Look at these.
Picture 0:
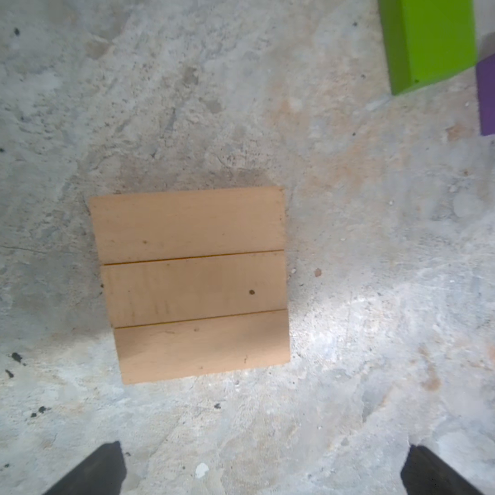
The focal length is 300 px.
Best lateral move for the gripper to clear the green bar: left.
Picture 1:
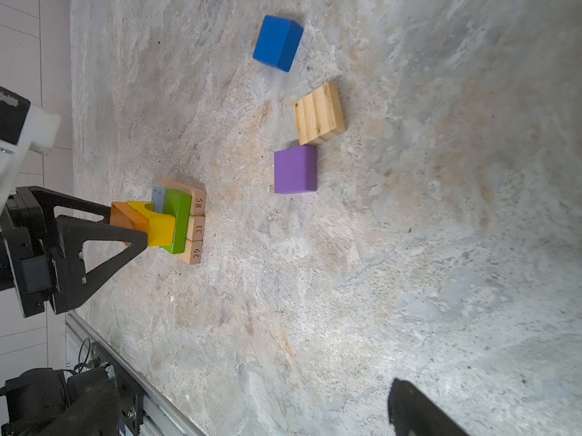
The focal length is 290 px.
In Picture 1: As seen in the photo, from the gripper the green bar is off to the left.
